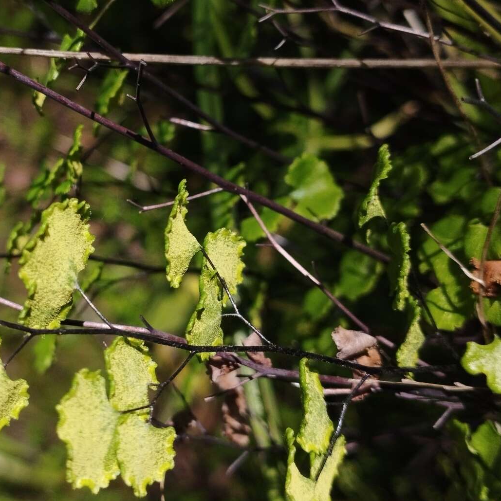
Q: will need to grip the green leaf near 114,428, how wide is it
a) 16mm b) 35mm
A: a
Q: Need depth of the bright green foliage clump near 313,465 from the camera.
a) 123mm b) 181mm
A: a
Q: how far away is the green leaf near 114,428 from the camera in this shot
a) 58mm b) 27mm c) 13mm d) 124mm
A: d
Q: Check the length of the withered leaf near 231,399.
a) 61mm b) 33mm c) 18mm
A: c
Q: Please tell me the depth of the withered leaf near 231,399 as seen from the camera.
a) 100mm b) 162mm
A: b
